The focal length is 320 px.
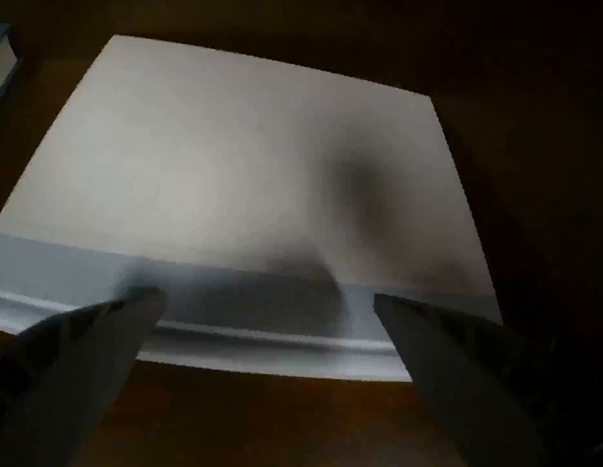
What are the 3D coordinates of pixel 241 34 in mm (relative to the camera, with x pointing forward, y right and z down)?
(205, -41, -141)

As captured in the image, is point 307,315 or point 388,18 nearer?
point 307,315

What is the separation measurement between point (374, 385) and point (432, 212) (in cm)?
9.2

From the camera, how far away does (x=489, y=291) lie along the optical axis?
0.497ft

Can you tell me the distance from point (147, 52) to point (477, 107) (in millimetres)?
202

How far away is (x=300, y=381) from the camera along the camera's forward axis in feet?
0.441

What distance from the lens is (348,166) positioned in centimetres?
16.0

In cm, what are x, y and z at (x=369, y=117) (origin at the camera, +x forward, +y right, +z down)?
(18.5, 4.1, -6.9)

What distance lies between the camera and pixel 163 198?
125 millimetres

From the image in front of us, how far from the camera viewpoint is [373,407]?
0.137 metres

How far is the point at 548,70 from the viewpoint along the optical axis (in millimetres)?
144

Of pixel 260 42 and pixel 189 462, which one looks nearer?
pixel 189 462

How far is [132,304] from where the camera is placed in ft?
0.289

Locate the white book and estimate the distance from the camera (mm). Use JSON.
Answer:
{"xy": [218, 164], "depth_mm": 138}

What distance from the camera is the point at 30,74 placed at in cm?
17.0

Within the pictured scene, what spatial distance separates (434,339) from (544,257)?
0.376 ft

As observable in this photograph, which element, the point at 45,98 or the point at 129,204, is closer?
the point at 129,204

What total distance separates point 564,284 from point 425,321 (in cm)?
10.9
